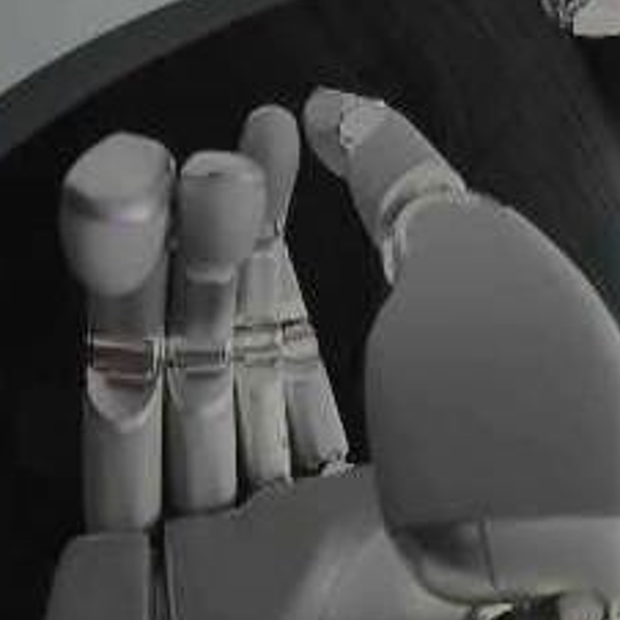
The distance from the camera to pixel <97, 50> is 17 centimeters.
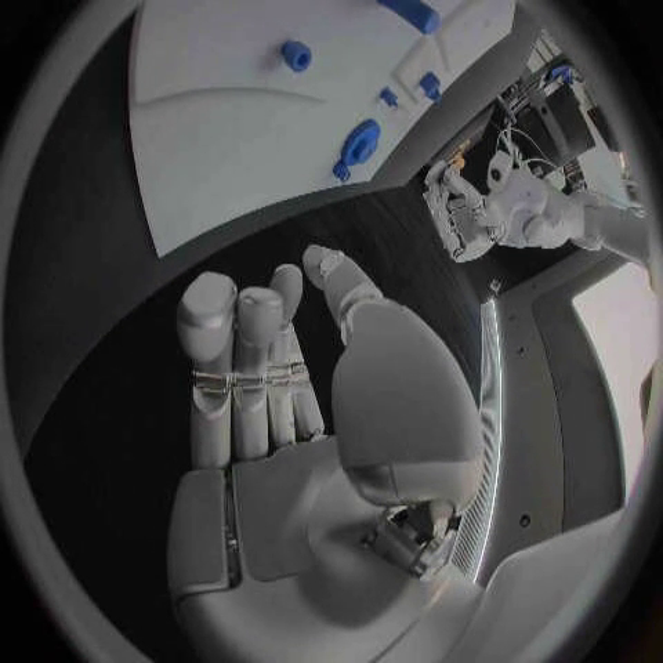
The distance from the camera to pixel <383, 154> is 28 centimeters.
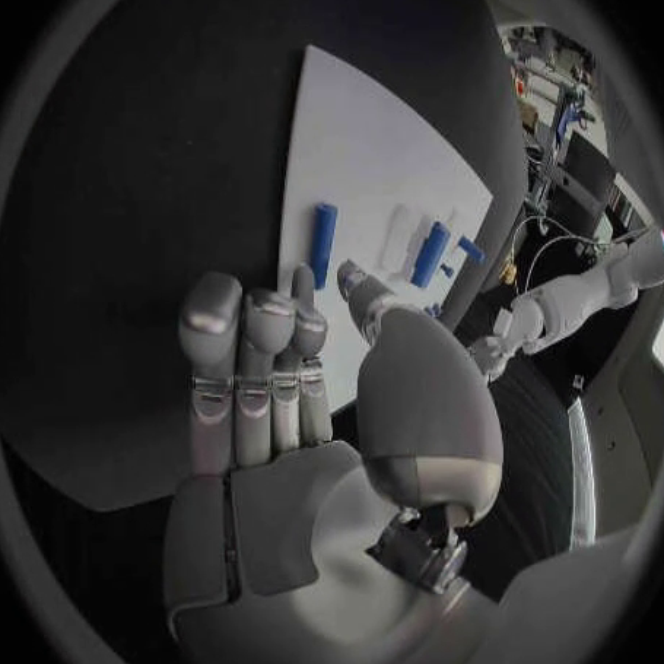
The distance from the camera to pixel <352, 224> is 15 centimeters.
